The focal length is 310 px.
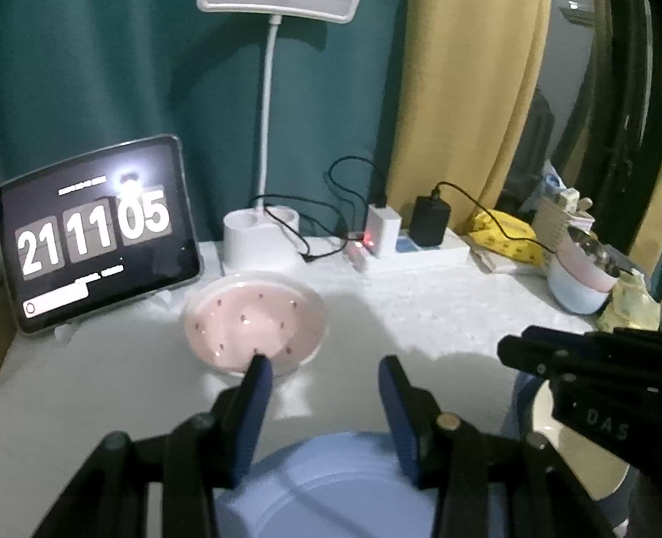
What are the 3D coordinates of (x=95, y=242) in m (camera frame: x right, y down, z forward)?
(-0.251, -0.032, 0.256)

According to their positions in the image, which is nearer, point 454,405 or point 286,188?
point 454,405

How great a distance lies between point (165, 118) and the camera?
1.007 ft

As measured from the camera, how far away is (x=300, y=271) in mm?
376

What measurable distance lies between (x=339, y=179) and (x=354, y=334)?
0.21 meters

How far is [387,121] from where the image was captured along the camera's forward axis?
1.262 ft

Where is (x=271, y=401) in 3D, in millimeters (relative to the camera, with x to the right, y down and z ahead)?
(-49, 110, 234)

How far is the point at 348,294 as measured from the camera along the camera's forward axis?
0.36m

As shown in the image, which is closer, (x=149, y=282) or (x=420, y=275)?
(x=149, y=282)

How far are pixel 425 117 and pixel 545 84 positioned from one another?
3.323 ft

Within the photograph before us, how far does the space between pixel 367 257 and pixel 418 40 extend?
29.1cm

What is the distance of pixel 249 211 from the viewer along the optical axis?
0.35m

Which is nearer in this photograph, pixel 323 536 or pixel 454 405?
pixel 323 536

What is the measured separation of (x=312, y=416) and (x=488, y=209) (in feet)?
1.41

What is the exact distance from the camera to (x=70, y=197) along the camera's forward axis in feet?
0.76

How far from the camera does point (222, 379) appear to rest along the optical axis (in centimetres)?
24.3

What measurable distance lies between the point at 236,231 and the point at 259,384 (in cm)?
25.8

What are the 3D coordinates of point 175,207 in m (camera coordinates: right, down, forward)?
(-0.174, -0.071, 0.308)

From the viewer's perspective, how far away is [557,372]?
0.10m

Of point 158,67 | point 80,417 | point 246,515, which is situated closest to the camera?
point 246,515

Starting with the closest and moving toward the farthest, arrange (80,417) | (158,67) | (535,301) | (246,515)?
(246,515) < (80,417) < (158,67) < (535,301)

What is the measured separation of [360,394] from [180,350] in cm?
17.4

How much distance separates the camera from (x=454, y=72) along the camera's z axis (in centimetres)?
30.7
